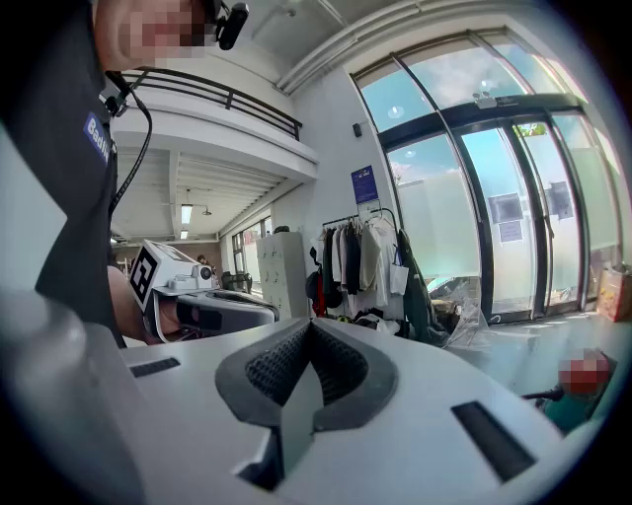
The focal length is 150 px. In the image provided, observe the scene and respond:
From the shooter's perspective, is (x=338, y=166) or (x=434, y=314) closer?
(x=434, y=314)

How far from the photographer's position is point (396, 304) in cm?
164.9

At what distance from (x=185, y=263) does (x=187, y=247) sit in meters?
6.456

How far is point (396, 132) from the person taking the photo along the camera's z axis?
5.531ft

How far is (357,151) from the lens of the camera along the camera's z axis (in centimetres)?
186.1

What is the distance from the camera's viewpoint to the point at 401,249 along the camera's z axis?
1411 millimetres

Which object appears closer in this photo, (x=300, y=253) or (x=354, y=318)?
(x=354, y=318)

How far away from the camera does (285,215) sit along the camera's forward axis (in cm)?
297.8

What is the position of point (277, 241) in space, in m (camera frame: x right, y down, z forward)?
(-0.558, -0.110, 2.436)

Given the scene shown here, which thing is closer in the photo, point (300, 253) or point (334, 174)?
point (334, 174)

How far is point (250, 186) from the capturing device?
9.355 ft

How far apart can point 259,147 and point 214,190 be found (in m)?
1.671

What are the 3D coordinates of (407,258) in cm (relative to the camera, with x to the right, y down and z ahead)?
(96.0, 11.2, 136.0)

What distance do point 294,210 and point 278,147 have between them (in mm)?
1180

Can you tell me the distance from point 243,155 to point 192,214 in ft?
10.385

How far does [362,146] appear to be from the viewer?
1.807m

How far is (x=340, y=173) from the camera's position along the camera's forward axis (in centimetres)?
208.6

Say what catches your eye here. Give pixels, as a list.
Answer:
- vacuum cleaner (584, 384)
